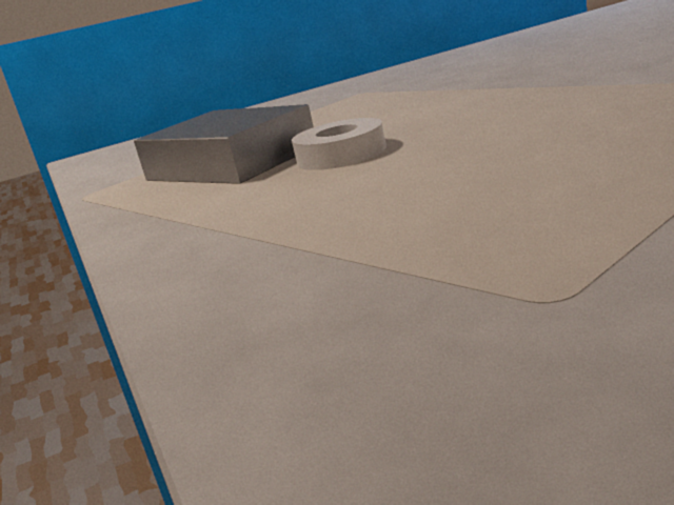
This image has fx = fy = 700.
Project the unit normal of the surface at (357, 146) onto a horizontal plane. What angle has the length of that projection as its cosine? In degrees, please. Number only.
0
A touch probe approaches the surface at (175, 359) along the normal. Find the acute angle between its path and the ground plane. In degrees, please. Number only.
90
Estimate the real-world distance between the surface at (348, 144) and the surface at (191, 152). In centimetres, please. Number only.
12.4
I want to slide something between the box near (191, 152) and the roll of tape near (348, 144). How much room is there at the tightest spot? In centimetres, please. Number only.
0.9
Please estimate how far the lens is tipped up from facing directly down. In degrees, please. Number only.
69
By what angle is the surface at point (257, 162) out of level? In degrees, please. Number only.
90
